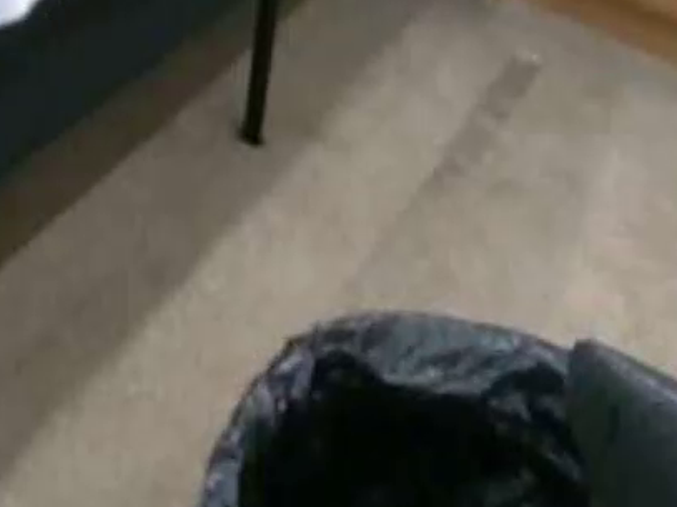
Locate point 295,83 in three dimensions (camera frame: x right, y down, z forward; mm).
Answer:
(-65, -176, 1167)

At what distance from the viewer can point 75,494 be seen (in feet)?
2.063

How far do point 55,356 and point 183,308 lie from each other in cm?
14.1

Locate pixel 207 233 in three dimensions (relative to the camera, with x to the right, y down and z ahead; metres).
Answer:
(-0.147, -0.016, 0.897)

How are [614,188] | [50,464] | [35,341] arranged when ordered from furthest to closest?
[614,188], [35,341], [50,464]

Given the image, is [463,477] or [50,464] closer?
[463,477]

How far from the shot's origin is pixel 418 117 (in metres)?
1.191

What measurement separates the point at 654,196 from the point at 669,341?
10.02 inches

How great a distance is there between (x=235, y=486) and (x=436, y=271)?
0.685 meters

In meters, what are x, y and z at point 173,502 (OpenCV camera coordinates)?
(-0.135, 0.154, 0.649)

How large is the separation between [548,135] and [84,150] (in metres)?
0.661

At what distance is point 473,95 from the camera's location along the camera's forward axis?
127.5 cm

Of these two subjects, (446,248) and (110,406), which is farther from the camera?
(446,248)

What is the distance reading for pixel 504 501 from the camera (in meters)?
0.412

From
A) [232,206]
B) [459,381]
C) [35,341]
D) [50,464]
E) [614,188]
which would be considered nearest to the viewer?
[459,381]

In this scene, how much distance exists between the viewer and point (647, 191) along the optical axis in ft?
3.953

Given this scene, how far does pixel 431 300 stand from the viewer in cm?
91.8

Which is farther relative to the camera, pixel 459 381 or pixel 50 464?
pixel 50 464

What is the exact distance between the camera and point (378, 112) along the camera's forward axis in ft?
3.844

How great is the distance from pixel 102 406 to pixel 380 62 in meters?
0.705

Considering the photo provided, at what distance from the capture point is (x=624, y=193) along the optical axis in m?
1.183

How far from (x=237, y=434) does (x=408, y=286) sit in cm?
63.1

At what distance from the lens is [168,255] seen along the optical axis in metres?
0.859
